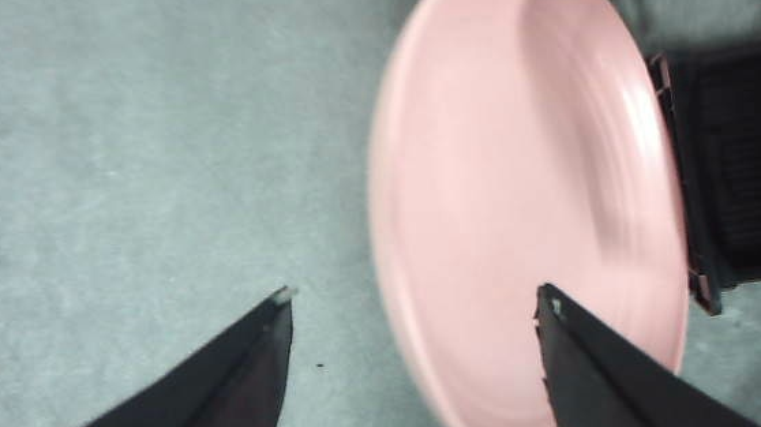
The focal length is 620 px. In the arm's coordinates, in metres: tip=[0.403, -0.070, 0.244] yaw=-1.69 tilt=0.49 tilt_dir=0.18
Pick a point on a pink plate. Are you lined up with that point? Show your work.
Pink plate: at (521, 167)
Going straight down, the gripper lands at: (465, 270)
Gap right in the image ~ 0.022 m
Gap up in the image ~ 0.041 m
Image right, in the arm's axes = (cos(yaw), sin(yaw)) = (cos(-1.69), sin(-1.69)) = (-0.119, -0.993)
Image up, in the arm's axes = (-sin(yaw), cos(yaw)) = (0.993, -0.119)
Move = gap right * image right + gap up * image up = 0.022 * (-0.119, -0.993) + 0.041 * (0.993, -0.119) = (0.038, -0.027) m
Goal = tip + move = (0.403, -0.070) + (0.038, -0.027) = (0.441, -0.097) m
Length of the move = sqrt(0.038**2 + (-0.027)**2) = 0.047 m
Lined up (within 0.02 m)? 0.047 >= 0.02, so no
